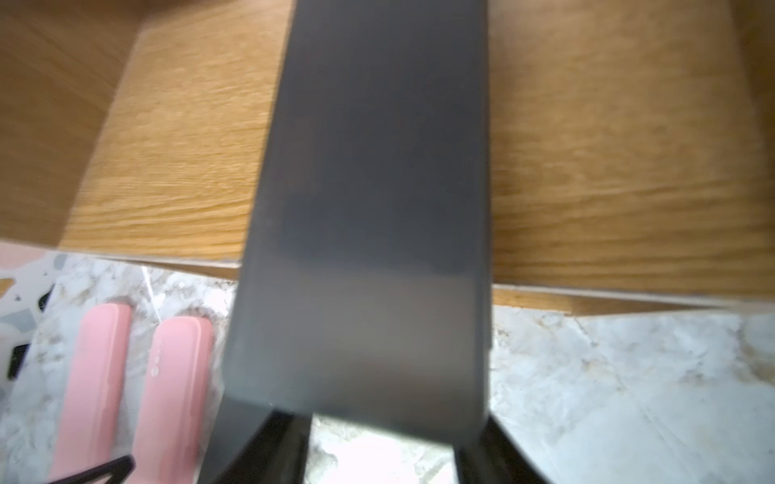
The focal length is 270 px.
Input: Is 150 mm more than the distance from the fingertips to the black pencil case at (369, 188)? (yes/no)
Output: Yes
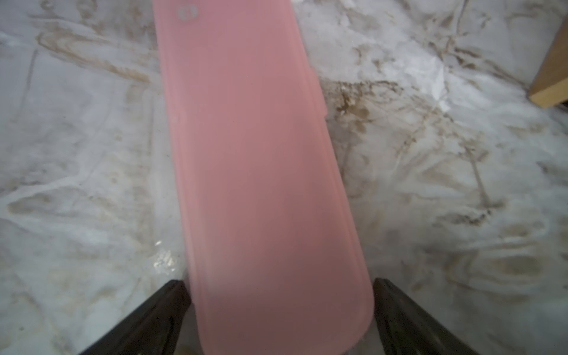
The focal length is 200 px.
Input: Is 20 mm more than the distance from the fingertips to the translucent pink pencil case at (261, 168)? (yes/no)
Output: No
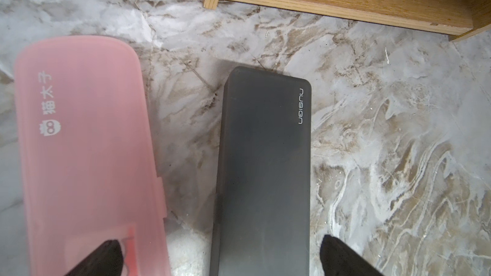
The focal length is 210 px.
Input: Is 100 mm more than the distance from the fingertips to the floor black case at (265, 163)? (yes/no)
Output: Yes
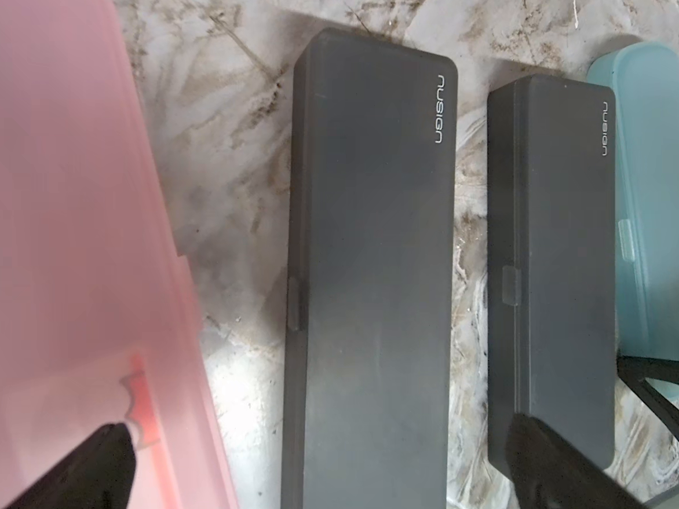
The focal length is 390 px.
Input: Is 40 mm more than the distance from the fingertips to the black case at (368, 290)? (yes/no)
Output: No
